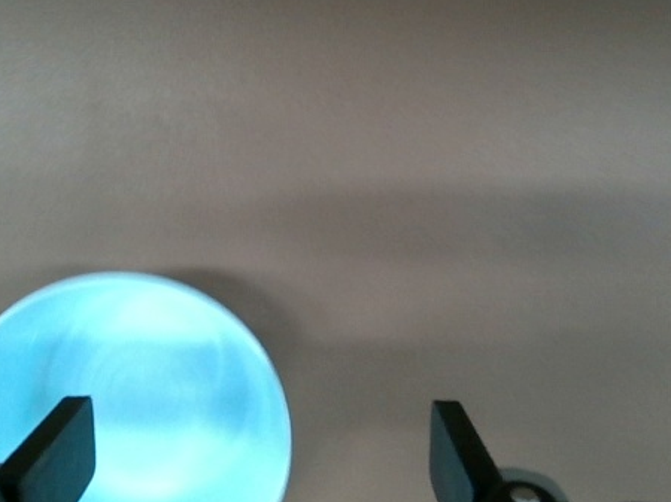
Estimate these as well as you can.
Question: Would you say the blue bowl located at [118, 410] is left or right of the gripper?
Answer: left

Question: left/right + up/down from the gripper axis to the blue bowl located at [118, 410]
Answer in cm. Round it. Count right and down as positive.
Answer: -6, 3

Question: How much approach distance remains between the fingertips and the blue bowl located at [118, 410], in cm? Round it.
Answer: 6

